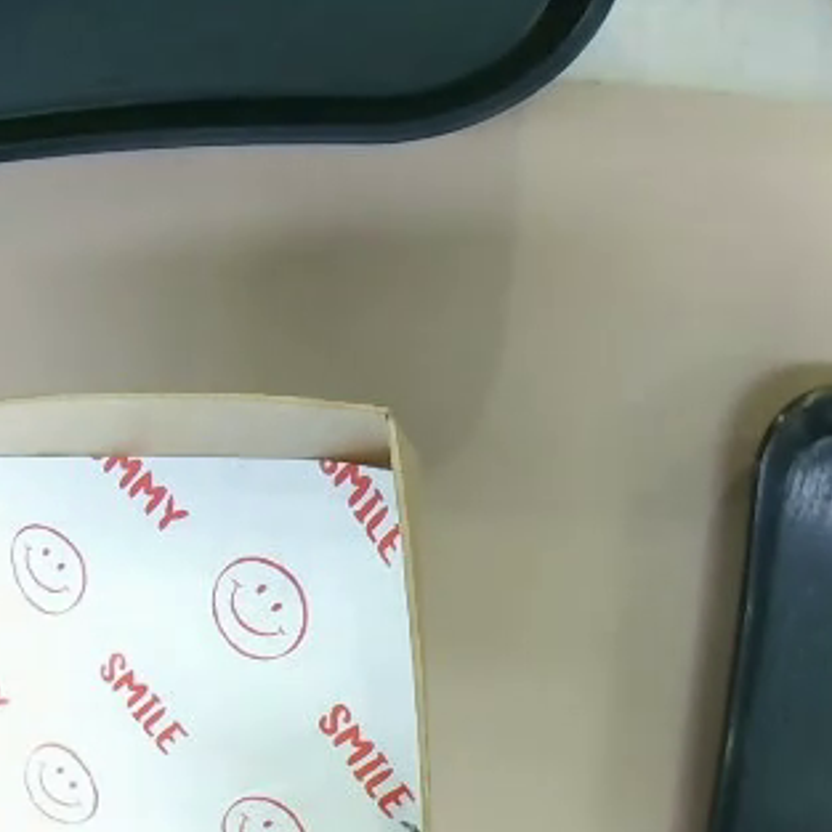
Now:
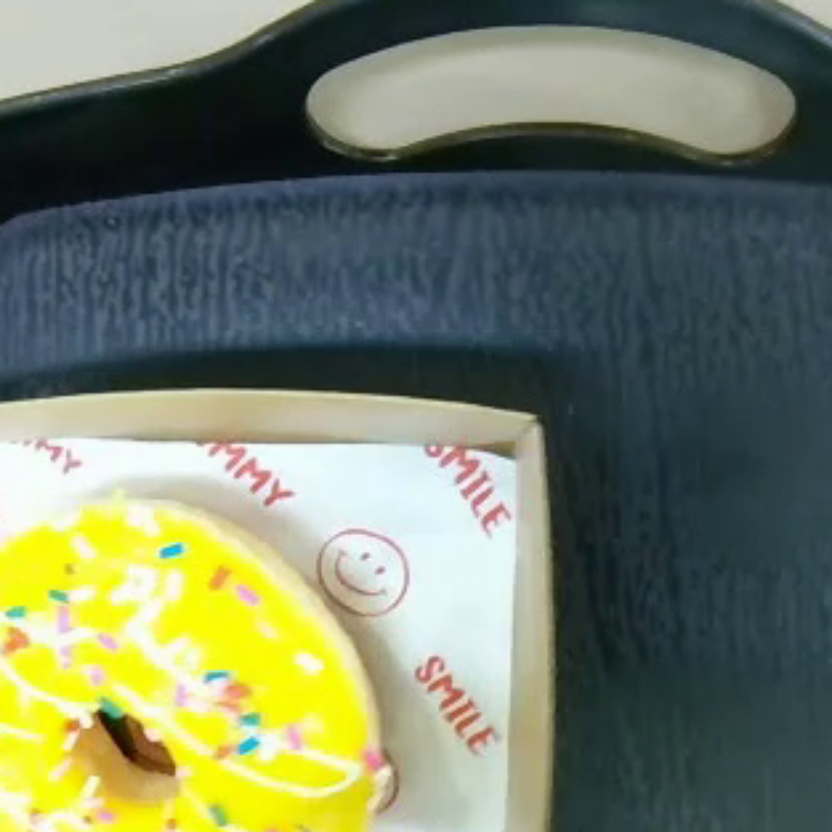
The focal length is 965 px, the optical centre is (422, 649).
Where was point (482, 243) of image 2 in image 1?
out of view
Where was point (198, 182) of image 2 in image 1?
out of view
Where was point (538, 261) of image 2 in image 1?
out of view
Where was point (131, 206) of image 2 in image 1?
out of view
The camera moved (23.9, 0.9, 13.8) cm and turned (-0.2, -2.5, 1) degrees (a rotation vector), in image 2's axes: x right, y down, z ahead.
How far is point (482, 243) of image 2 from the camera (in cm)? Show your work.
Same point in image 1: out of view, so can't triangulate
Estimated depth ≈ 16.5 cm
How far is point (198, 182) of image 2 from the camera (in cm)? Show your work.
Same point in image 1: out of view, so can't triangulate
Estimated depth ≈ 16.4 cm
